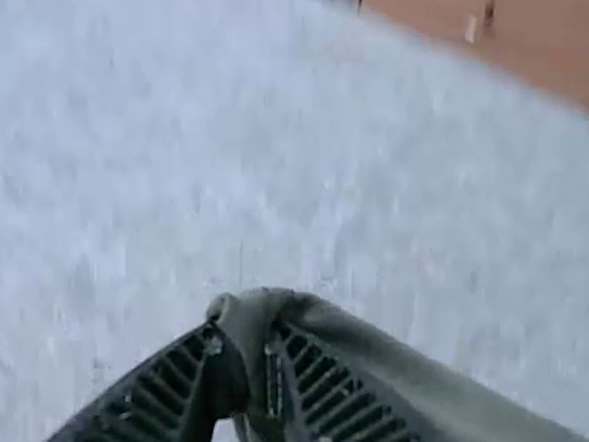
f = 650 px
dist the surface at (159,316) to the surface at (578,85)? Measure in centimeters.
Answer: 112.2 centimeters
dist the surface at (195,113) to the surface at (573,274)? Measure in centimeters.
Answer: 29.3 centimeters
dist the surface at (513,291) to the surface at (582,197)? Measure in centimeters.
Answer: 9.9 centimeters
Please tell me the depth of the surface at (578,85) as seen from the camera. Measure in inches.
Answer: That's 50.3 inches.
